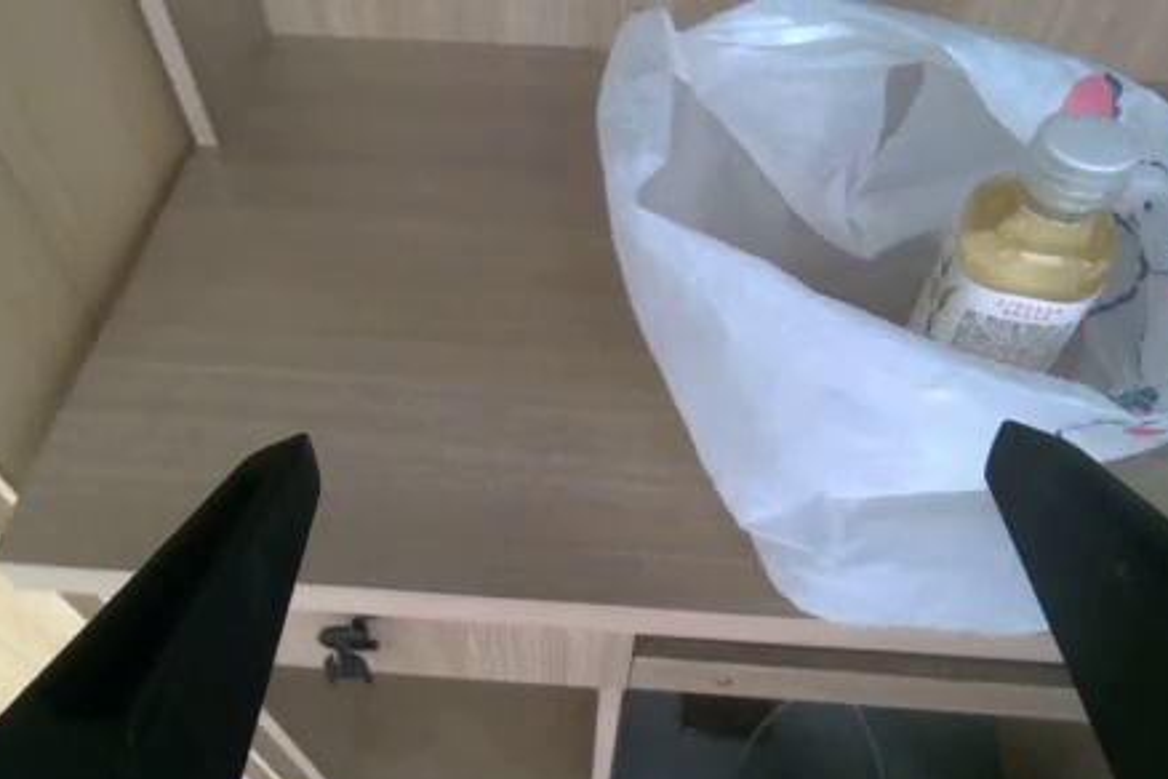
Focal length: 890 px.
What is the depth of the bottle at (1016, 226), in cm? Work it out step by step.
Actual size ≈ 6.2 cm
Edge pixels: (966, 204), (1110, 268)
Apparent size = √((1110 − 966)² + (268 − 204)²) = 158 px
Depth = focal length × actual size ÷ apparent size = 890 × 6.2 ÷ 158 = 34.9 cm
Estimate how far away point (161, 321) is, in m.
0.514
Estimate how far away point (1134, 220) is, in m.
0.424
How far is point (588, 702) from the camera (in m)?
1.000
